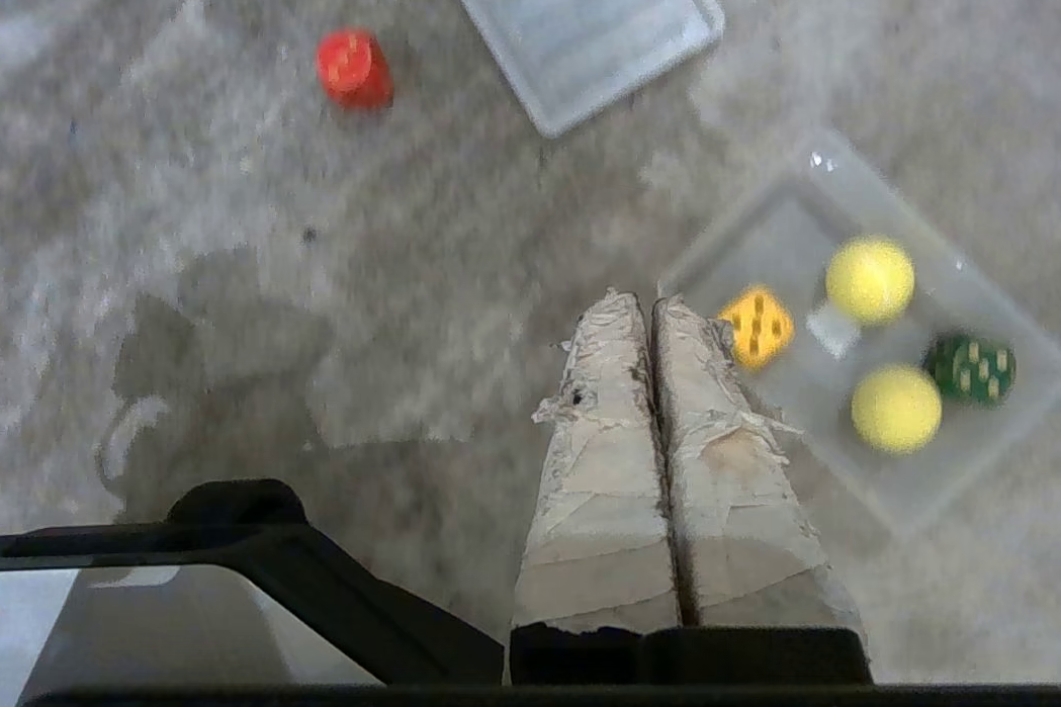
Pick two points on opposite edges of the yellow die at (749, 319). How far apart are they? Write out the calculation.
Actual span ~ 5.3 cm
Opposite edges: (734, 300), (776, 355)
Apparent span = sqrt((776 - 734)**2 + (355 - 300)**2) = 69 px
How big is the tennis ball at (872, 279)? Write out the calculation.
Actual span ~ 6.8 cm
Opposite edges: (840, 248), (903, 310)
Apparent span = sqrt((903 - 840)**2 + (310 - 248)**2) = 88 px
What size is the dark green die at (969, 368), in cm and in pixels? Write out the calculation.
Actual span ~ 5.0 cm
Opposite edges: (963, 401), (975, 337)
Apparent span = sqrt((975 - 963)**2 + (401 - 337)**2) = 65 px
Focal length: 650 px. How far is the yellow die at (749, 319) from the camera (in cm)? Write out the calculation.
Distance = focal length * actual span / apparent span = 650 * 5.3 / 69 = 49.9 cm
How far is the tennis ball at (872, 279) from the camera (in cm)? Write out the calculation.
Distance = focal length * actual span / apparent span = 650 * 6.8 / 88 = 50.2 cm
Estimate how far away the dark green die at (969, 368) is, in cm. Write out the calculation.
Distance = focal length * actual span / apparent span = 650 * 5.0 / 65 = 50.0 cm
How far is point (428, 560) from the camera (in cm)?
57.4
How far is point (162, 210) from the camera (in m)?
0.595
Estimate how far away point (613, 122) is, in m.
0.566
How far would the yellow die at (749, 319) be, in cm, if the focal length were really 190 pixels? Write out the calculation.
Distance = focal length * actual span / apparent span = 190 * 5.3 / 69 = 14.6 cm
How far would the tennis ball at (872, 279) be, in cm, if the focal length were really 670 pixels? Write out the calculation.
Distance = focal length * actual span / apparent span = 670 * 6.8 / 88 = 51.8 cm
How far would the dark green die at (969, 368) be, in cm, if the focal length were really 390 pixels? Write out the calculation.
Distance = focal length * actual span / apparent span = 390 * 5.0 / 65 = 30.0 cm
